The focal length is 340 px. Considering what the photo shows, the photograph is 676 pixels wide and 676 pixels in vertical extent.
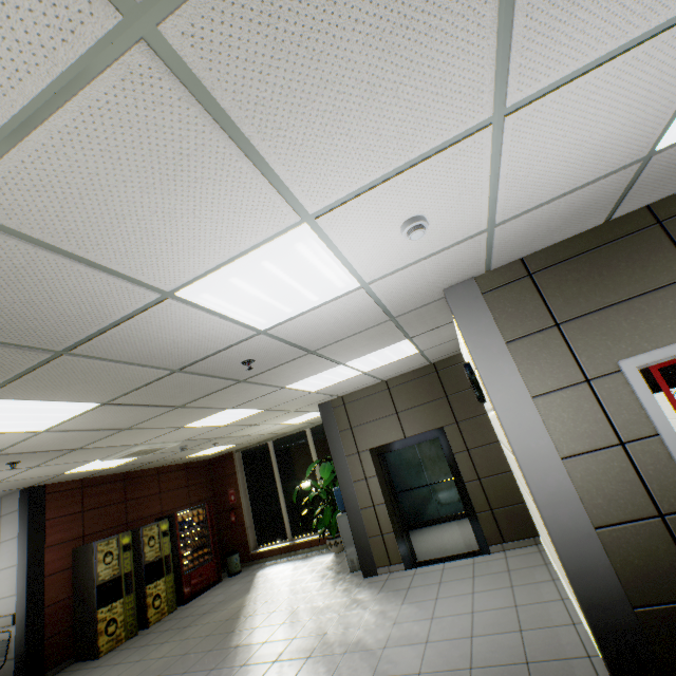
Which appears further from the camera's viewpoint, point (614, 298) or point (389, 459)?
point (389, 459)

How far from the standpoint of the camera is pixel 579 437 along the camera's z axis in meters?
2.63

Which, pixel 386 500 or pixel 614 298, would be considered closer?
pixel 614 298

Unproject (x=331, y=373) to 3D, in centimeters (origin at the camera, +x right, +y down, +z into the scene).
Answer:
(-10, 53, 508)

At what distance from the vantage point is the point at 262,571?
28.7 ft

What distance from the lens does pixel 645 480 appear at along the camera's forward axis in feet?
7.99

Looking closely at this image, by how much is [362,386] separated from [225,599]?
564cm

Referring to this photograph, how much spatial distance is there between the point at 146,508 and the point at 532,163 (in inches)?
416

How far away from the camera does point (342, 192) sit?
1.70 meters

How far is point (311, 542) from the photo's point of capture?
9.41m

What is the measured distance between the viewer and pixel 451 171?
1.78 m

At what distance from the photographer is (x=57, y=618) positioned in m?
6.38

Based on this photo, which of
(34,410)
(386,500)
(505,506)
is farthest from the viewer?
(386,500)

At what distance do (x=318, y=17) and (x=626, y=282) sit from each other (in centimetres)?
300

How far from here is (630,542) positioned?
240 centimetres

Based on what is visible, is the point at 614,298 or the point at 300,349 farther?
the point at 300,349

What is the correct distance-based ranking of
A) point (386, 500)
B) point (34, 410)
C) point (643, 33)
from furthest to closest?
point (386, 500) → point (34, 410) → point (643, 33)

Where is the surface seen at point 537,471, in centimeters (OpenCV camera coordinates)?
(157, 105, 266)

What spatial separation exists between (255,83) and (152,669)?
24.6ft

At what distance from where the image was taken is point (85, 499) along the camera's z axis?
754 centimetres

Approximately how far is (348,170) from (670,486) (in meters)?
3.04

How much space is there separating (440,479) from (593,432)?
646cm

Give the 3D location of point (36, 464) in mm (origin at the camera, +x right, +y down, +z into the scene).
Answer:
(-4604, 1927, 5160)
